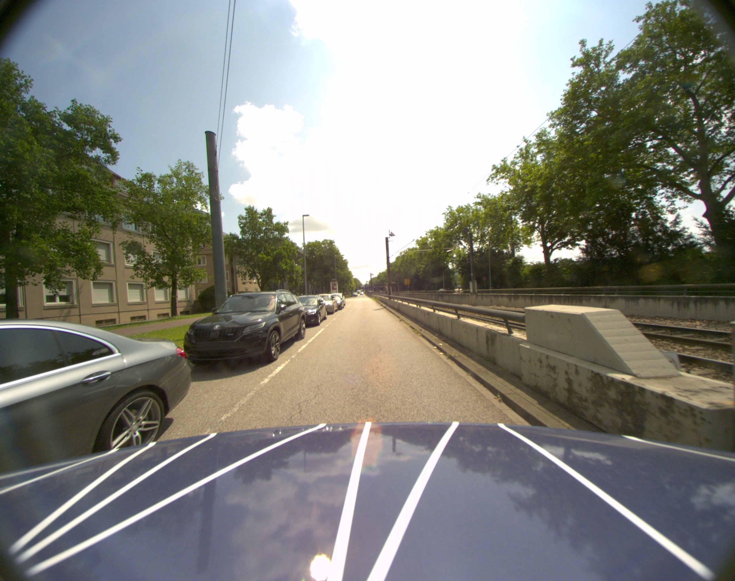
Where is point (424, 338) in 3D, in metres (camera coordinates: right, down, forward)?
(1.85, 1.46, 8.50)

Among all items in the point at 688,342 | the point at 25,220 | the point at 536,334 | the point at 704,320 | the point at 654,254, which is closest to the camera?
the point at 536,334

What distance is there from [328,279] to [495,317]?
60.7 meters

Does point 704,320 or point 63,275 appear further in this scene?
point 63,275

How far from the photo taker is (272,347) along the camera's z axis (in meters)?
5.91

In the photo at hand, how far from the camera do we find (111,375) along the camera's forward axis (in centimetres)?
238

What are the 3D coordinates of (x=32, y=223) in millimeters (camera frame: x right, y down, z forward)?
(-16564, -3451, 12709)

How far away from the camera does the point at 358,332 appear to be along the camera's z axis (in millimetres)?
10464

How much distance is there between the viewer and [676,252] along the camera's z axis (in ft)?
61.9

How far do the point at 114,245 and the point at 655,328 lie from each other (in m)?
37.4

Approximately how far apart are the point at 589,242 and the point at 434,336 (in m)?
28.6

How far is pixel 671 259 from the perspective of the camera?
19556 mm

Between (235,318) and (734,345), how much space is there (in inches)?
482

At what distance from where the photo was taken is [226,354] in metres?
4.94

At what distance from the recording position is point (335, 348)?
7.66m

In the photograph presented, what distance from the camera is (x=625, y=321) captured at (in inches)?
436

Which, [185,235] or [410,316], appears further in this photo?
[185,235]

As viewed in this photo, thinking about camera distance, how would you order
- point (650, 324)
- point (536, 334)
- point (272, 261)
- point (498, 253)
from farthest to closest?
1. point (498, 253)
2. point (272, 261)
3. point (650, 324)
4. point (536, 334)

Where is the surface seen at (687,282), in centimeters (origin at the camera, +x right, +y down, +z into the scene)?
(2121, -74, 1717)

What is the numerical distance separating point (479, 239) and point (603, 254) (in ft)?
101

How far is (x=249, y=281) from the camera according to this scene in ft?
160

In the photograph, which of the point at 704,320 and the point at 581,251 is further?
the point at 581,251

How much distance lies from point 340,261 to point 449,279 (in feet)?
104
